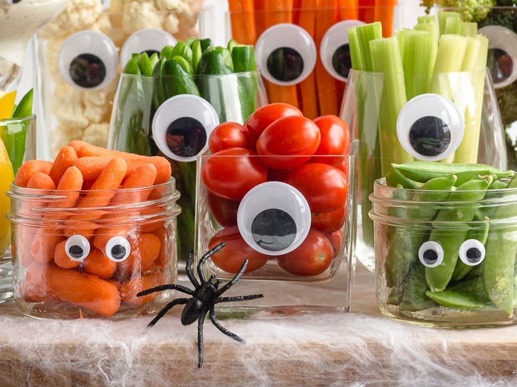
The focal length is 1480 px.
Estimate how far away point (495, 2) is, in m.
0.797
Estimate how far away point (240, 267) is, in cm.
62.3
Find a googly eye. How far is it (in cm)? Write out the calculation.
Pixel: (274, 218)
Edge pixels: (245, 194), (303, 241)
Apparent size = √((303 − 245)² + (241 − 194)²) = 75 px
True size ≈ 3.1 cm
Distance = focal length × true size ÷ apparent size = 1480 × 3.1 ÷ 75 = 61.2 cm
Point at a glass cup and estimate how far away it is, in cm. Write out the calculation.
Pixel: (418, 129)
Edge pixels: (357, 164), (491, 85)
Apparent size = √((491 − 357)² + (164 − 85)²) = 156 px
True size ≈ 7.2 cm
Distance = focal length × true size ÷ apparent size = 1480 × 7.2 ÷ 156 = 68.3 cm
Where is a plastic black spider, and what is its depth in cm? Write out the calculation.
Pixel: (201, 297)
Edge pixels: (150, 326), (247, 265)
Apparent size = √((247 − 150)² + (326 − 265)²) = 115 px
True size ≈ 4.8 cm
Distance = focal length × true size ÷ apparent size = 1480 × 4.8 ÷ 115 = 61.8 cm
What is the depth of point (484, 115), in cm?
69.7
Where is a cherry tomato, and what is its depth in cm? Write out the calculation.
Pixel: (233, 173)
Edge pixels: (201, 178), (265, 167)
Apparent size = √((265 − 201)² + (178 − 167)²) = 65 px
True size ≈ 2.7 cm
Distance = focal length × true size ÷ apparent size = 1480 × 2.7 ÷ 65 = 61.5 cm
